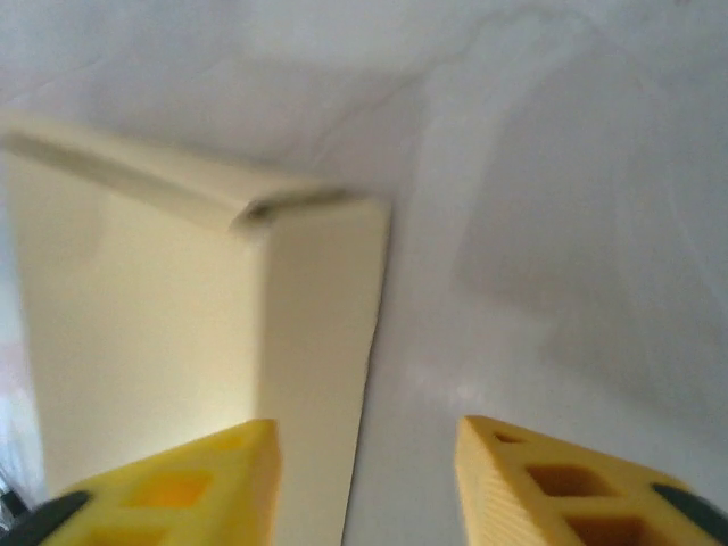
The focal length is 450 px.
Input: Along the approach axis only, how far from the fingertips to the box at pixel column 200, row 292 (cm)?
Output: 3.0
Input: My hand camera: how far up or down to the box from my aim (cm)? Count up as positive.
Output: 1.9
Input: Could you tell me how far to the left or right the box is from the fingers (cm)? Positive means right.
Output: -4.1
